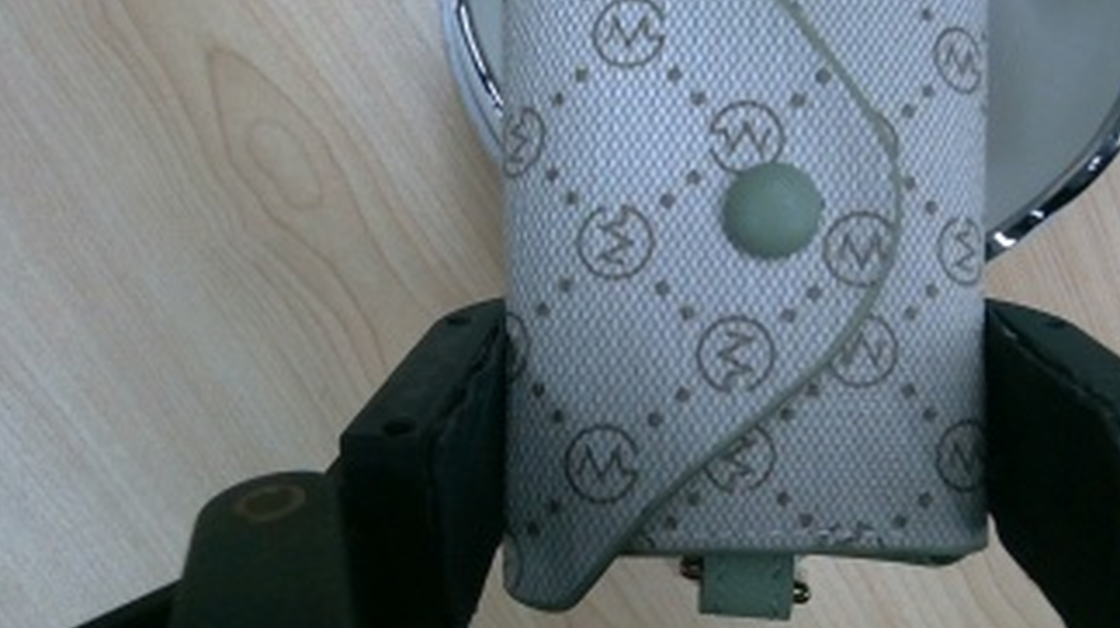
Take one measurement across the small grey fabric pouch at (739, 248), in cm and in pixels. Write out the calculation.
True size ≈ 5.5 cm
Endpoints: (507, 248), (983, 248)
Apparent size = 983 - 507 = 476 px
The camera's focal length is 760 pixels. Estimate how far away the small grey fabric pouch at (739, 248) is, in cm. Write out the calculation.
Distance = focal length * true size / apparent size = 760 * 5.5 / 476 = 8.8 cm
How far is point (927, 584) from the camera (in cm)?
24.4
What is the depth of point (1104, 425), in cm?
7.0
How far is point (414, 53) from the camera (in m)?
0.20
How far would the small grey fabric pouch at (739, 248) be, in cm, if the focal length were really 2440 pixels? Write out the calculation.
Distance = focal length * true size / apparent size = 2440 * 5.5 / 476 = 28.2 cm
